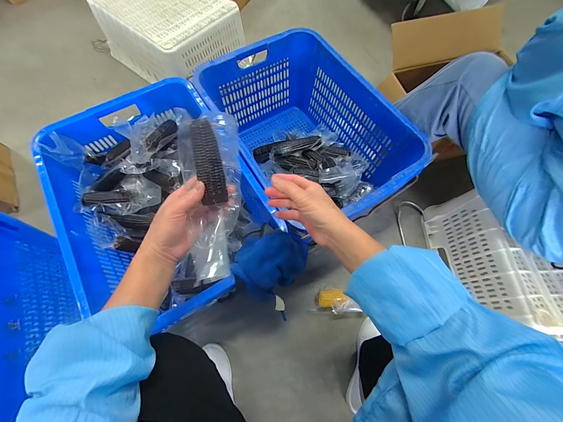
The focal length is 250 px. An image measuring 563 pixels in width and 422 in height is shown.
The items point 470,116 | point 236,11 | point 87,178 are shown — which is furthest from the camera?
point 236,11

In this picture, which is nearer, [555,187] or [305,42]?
[555,187]

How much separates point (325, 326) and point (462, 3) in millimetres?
1446

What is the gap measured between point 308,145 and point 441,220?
1.662 feet

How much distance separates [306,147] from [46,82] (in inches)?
49.61

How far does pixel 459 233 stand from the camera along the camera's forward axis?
751 mm

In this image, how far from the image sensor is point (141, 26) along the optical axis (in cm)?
90.5

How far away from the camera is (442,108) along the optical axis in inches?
24.59

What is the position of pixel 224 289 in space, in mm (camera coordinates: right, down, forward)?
(-114, 159, 503)

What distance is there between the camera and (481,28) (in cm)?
84.9

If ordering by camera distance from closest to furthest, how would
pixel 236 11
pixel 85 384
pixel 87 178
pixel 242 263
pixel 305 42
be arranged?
pixel 85 384 → pixel 242 263 → pixel 87 178 → pixel 305 42 → pixel 236 11

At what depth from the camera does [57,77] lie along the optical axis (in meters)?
1.155

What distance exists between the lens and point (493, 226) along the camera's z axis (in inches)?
25.68

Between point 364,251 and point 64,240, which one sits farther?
point 64,240

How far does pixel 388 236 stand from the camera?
2.932 ft

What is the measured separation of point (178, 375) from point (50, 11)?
1.871m

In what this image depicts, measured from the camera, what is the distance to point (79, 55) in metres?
1.188

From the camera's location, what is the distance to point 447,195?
1.080 meters

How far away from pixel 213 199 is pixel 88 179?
1.917 feet

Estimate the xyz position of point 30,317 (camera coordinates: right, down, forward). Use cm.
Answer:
(-58.7, 24.9, 58.6)

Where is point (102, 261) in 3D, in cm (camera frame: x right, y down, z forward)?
(-43.9, 12.5, 61.3)

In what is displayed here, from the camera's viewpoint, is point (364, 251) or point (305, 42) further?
point (305, 42)

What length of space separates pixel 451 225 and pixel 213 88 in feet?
2.822
